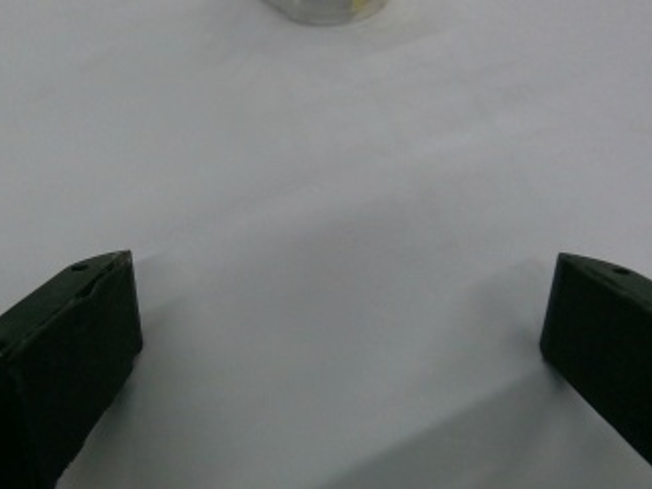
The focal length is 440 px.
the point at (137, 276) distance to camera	11.3 cm
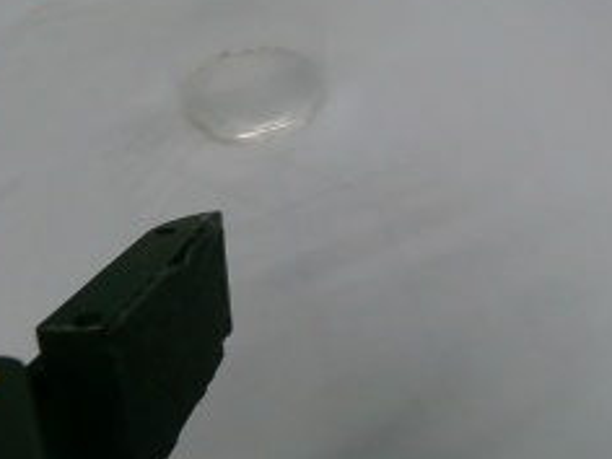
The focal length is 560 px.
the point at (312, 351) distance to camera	15.9 cm
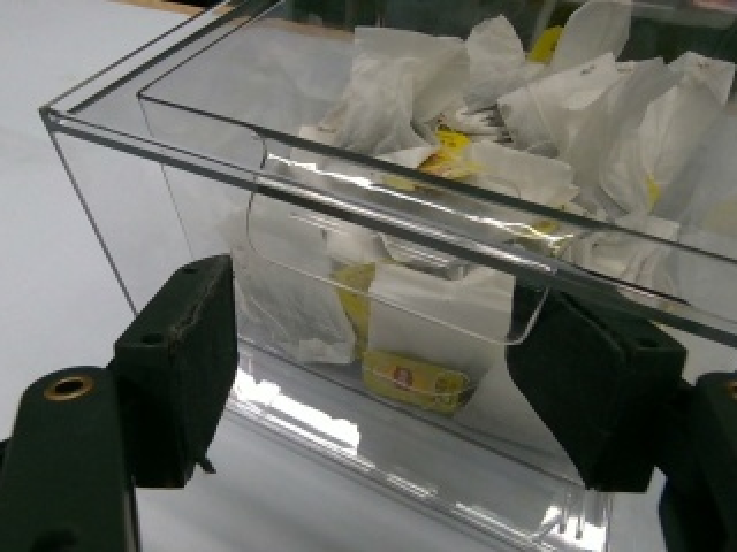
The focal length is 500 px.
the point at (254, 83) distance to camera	16.4 cm
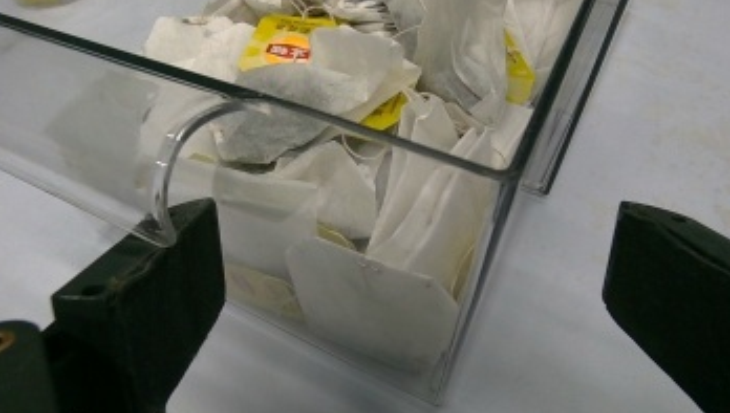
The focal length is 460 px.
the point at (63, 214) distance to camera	18.5 cm
